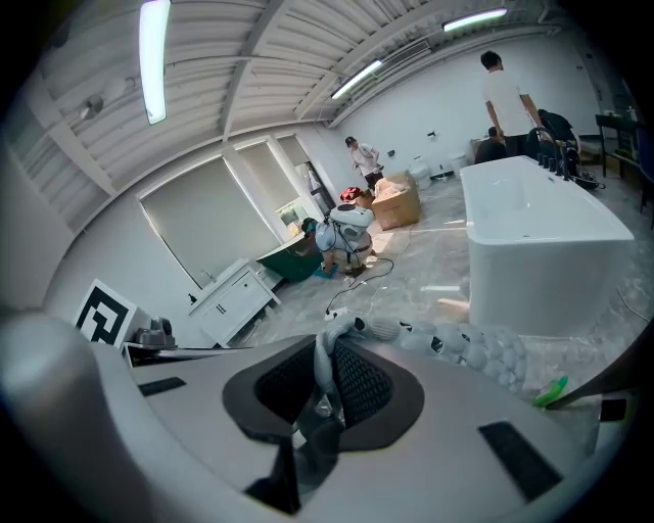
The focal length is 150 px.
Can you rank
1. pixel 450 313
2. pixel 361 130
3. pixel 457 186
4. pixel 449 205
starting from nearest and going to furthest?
pixel 450 313 → pixel 449 205 → pixel 457 186 → pixel 361 130

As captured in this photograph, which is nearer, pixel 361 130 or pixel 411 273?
pixel 411 273

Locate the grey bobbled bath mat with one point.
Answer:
(480,352)

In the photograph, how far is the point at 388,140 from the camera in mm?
3183

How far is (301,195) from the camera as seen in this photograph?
10.411 feet

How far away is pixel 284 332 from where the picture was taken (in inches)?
60.63

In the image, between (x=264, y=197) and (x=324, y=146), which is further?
(x=324, y=146)

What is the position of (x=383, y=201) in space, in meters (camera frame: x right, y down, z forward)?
(0.810, -0.828, 2.027)

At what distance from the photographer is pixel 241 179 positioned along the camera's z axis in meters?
2.301

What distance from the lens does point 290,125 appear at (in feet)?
9.392

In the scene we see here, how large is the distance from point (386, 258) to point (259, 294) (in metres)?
1.688

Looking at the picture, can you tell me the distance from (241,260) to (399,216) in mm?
2257

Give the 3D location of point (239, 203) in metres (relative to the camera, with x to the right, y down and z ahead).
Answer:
(-1.489, -0.974, 2.366)

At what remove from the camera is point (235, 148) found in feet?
7.351

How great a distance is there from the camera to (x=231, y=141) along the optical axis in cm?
209.0

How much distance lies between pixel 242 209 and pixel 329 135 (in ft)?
10.492

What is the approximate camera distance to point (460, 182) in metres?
2.237

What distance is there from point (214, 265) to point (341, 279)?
1967 millimetres
